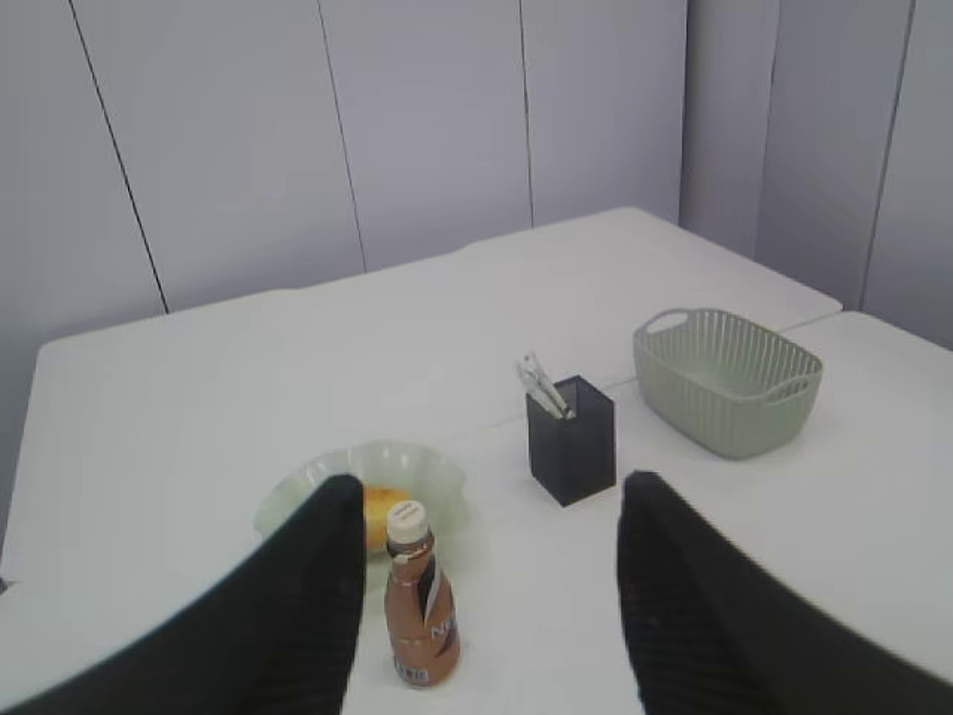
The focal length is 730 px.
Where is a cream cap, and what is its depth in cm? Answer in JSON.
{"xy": [407, 522], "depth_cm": 54.3}
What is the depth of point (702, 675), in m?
0.080
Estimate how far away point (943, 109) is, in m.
1.079
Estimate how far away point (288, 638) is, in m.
0.079
